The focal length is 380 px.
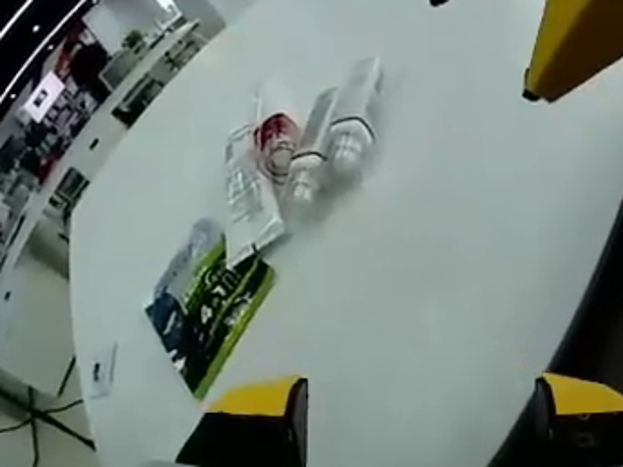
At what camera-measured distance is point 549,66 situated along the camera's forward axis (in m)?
0.064

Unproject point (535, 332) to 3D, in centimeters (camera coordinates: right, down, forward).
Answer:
(9.4, 4.5, 14.2)

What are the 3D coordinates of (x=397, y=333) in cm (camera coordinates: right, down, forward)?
(4.2, 5.1, 18.6)

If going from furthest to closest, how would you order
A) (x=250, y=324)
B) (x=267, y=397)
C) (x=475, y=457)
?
(x=250, y=324) > (x=475, y=457) > (x=267, y=397)

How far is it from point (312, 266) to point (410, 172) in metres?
0.089

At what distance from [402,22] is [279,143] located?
8.47 inches

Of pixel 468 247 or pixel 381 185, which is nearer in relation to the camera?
pixel 468 247

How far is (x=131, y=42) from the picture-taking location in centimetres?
411.3

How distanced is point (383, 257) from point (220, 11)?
2761 millimetres

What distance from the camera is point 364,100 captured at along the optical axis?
11.22 inches

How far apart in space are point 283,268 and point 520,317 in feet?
0.527

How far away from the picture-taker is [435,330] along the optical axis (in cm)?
17.4

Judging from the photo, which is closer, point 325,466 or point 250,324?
point 325,466

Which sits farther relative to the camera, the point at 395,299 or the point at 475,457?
the point at 395,299

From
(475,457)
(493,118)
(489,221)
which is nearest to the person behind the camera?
(475,457)

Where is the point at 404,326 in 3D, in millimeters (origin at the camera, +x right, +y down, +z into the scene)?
(45, 48, 185)

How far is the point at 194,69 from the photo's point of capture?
0.898 metres

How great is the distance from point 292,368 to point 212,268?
0.134 meters

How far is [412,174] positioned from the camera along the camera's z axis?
0.239m

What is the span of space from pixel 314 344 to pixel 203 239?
0.599 ft

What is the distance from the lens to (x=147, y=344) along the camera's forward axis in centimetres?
32.4

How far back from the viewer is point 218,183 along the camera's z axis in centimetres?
40.2

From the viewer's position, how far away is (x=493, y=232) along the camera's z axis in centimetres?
18.1
